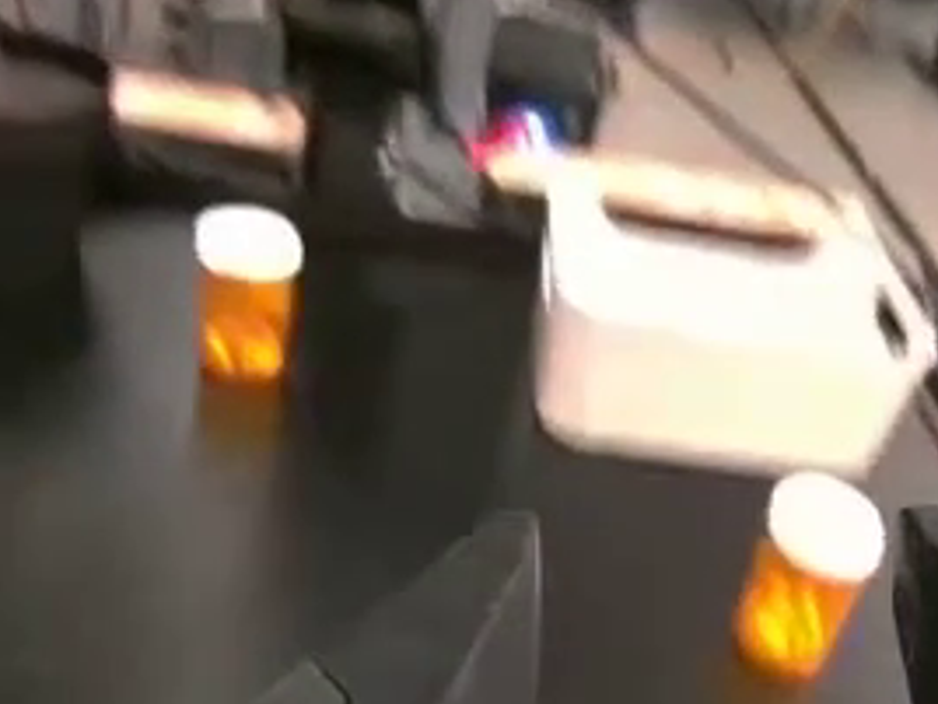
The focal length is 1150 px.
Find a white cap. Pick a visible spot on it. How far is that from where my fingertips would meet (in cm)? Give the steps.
Where the fingertips would meet: pixel (742, 573), depth ≈ 10.9 cm
White cap: pixel (824, 520), depth ≈ 45.1 cm
Ahead = object depth − fingertip depth = 45.1 − 10.9 = 34.2 cm
Right of the fingertips ≈ 6.6 cm
Down from the fingertips ≈ 3.7 cm
Total distance = √(ahead² + right² + down²) = √(34.2² + 6.6² + 3.7²) = 35.0 cm
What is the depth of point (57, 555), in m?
0.43
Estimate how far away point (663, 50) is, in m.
4.15
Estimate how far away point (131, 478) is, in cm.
47.2
